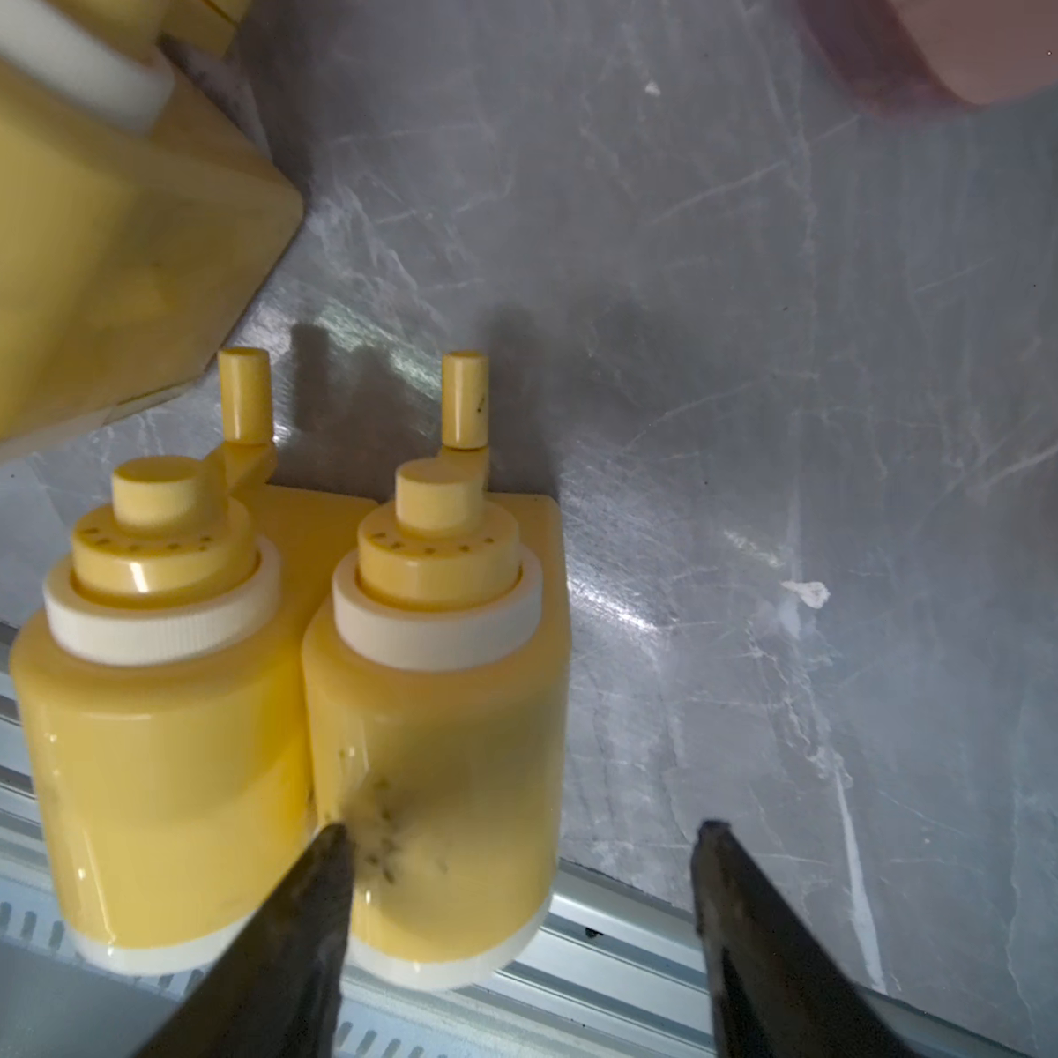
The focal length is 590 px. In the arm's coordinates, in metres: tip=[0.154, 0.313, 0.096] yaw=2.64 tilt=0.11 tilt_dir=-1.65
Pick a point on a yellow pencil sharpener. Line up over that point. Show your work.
Yellow pencil sharpener: at (440, 716)
Going straight down, the gripper lands at: (530, 840)
Error right in the image ~ -0.013 m
Error up in the image ~ 0.025 m
Image right, in the arm's axes = (cos(yaw), sin(yaw)) = (cos(2.64), sin(2.64)) = (-0.877, 0.481)
Image up, in the arm's axes = (-sin(yaw), cos(yaw)) = (-0.481, -0.877)
Move = error right * image right + error up * image up = -0.013 * (-0.877, 0.481) + 0.025 * (-0.481, -0.877) = (-0.001, -0.028) m
New position = tip + move = (0.154, 0.313) + (-0.001, -0.028) = (0.153, 0.285) m
Distance to move = sqrt((-0.001)**2 + (-0.028)**2) = 0.028 m
Lined up before the move (within 0.02 m)? 0.028 >= 0.02, so no
